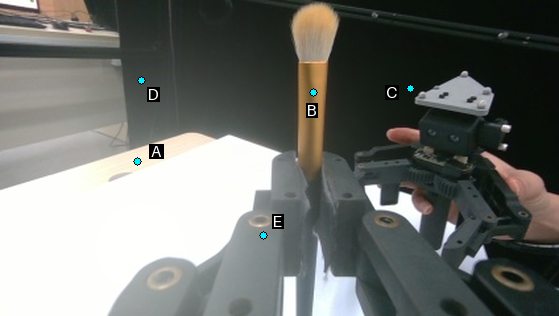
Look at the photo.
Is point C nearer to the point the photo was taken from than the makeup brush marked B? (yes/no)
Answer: No.
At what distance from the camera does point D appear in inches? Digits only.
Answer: 49.5
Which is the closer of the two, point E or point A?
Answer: point E
